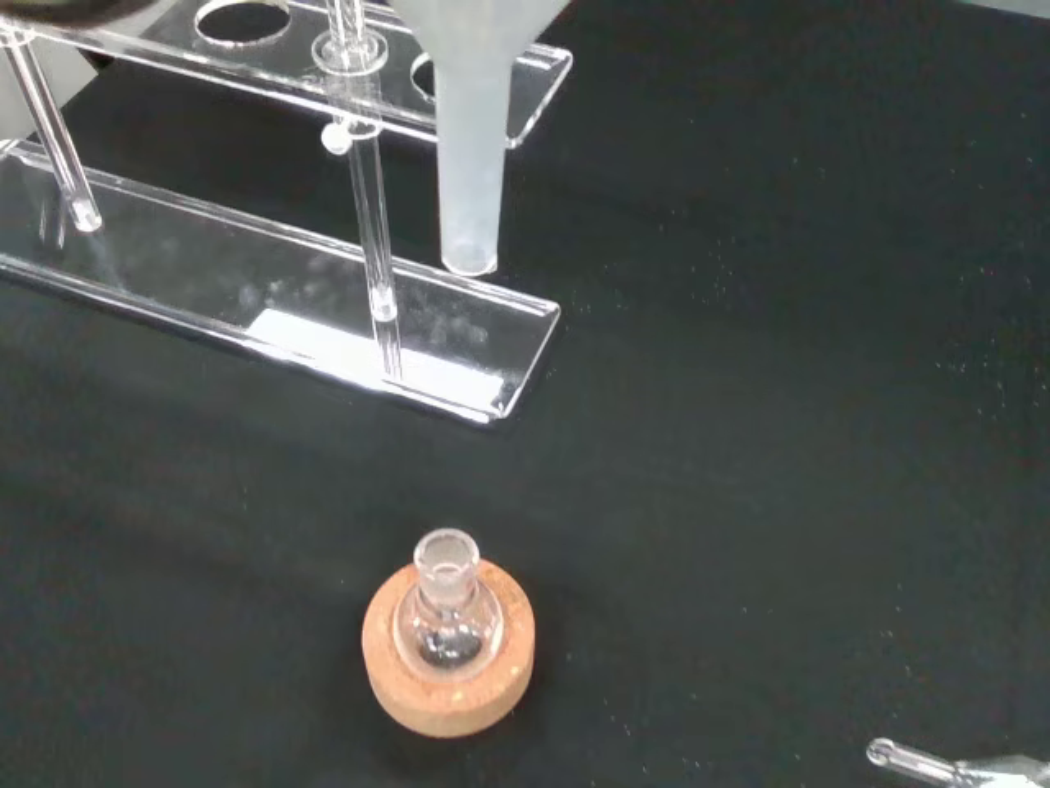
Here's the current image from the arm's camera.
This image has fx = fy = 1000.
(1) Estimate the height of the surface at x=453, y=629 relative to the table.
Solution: Its height is 45 mm.
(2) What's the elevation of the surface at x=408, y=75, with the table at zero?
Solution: It's 188 mm up.
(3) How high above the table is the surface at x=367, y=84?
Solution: Its height is 194 mm.
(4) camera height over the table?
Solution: It's 449 mm up.
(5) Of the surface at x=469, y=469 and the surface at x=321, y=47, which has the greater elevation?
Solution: It's the surface at x=321, y=47.
